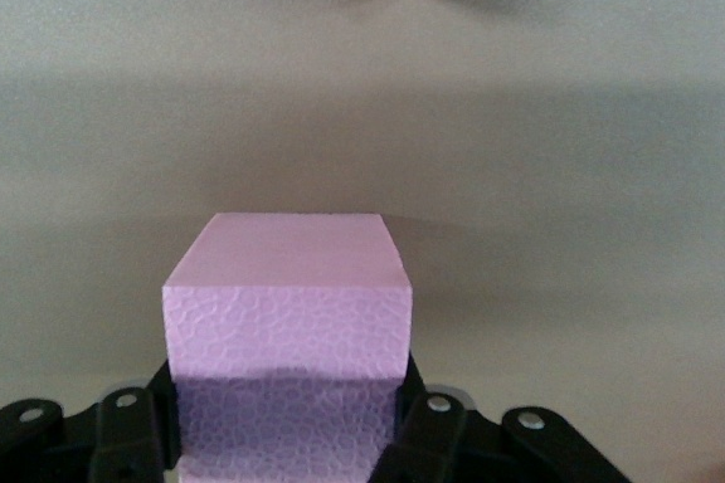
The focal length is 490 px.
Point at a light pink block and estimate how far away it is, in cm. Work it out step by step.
Position in the image: (287, 307)
Edge pixels: (168, 348), (408, 348)
Span in pixels = 408 - 168 = 240 px
Real span ≈ 5.7 cm
Depth = focal length · real span / span in pixels = 490 · 5.7 / 240 = 11.6 cm
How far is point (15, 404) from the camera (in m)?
0.106
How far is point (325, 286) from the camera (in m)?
0.113
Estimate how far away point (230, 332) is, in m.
0.115
